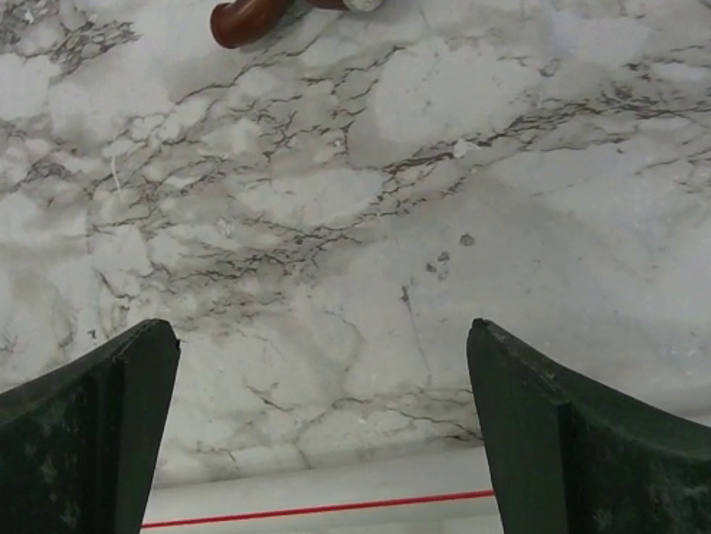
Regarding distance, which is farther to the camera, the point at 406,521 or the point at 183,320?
the point at 183,320

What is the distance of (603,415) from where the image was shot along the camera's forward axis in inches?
3.33

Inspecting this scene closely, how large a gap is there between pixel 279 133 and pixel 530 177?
0.380ft

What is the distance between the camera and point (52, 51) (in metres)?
0.324

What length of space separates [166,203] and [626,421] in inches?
10.26

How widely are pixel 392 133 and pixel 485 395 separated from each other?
14.0 cm

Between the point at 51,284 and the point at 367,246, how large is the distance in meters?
0.210

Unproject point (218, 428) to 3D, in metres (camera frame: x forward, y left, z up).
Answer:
(0.289, 0.071, -0.083)

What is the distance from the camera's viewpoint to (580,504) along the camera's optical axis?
79mm

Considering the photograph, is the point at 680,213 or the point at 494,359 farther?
the point at 680,213

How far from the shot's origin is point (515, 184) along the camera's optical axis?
8.72 inches

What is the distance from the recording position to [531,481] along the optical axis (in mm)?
100

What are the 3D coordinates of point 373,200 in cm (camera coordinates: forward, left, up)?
(24.7, -0.8, 2.9)

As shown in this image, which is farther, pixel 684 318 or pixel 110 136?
pixel 110 136

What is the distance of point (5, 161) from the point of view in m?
0.347

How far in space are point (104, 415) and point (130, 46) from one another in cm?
25.5

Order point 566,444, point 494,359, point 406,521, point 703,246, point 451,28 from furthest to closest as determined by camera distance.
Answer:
point 406,521, point 451,28, point 703,246, point 494,359, point 566,444

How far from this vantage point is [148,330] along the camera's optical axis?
0.435 ft

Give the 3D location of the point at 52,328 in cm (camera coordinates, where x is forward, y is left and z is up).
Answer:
(33.8, 18.5, -3.8)

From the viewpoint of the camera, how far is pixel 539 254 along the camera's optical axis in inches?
8.66

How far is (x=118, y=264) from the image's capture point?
1.023 feet

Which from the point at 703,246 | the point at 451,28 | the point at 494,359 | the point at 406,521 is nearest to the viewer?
the point at 494,359

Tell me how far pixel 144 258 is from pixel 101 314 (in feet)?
0.157
